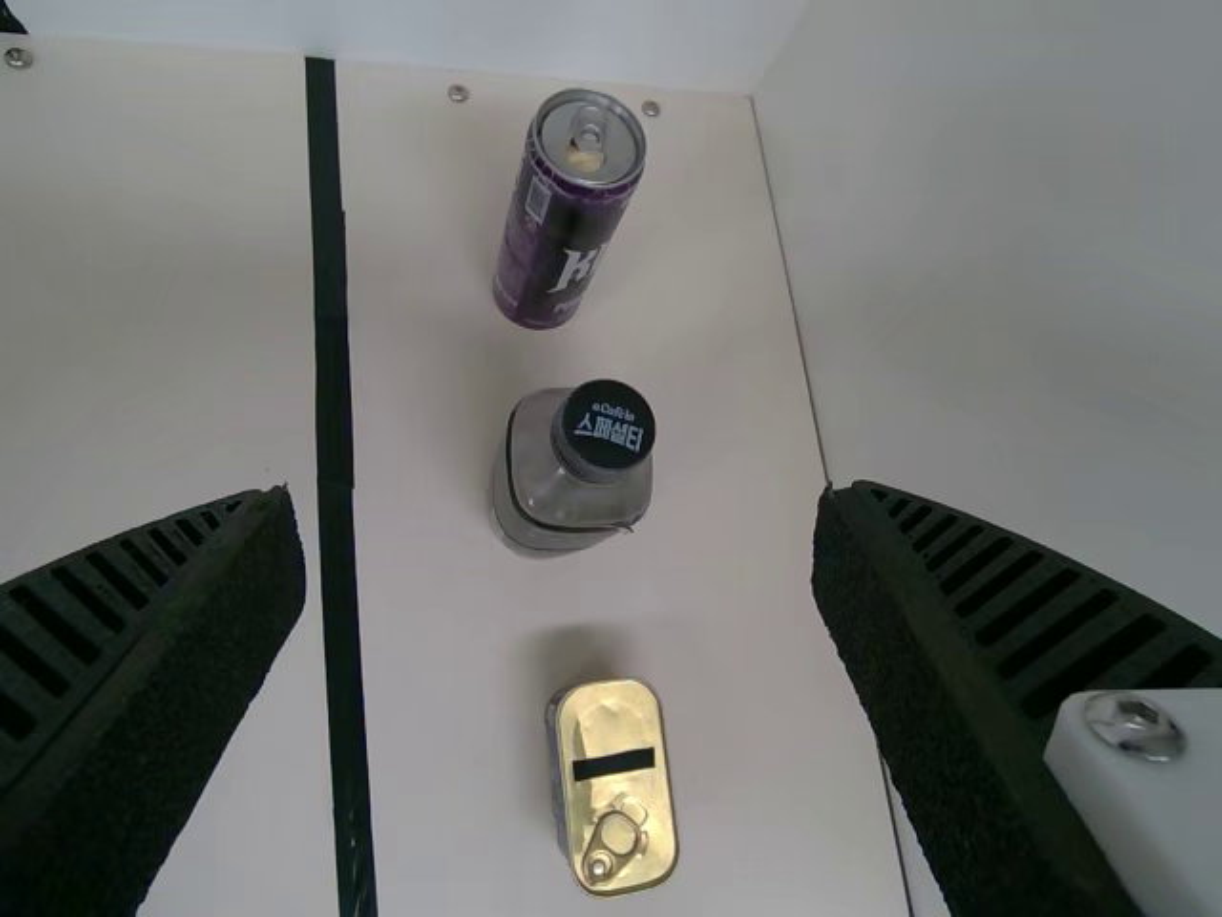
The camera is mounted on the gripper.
Determine the physical width of the can near (x=583, y=161).
A: 2.6 cm
B: 5.6 cm
Answer: B
Width of the cap near (x=604, y=428) please.
A: 6.7 cm
B: 4.2 cm
Answer: B
In this picture, how far from the camera is the cap near (x=604, y=428)?
A: 8.2 cm
B: 15.6 cm
C: 29.6 cm
Answer: C
What's the camera depth reading for the bottle near (x=575, y=463)?
A: 29.5 cm
B: 6.0 cm
C: 10.1 cm
D: 17.3 cm
Answer: A
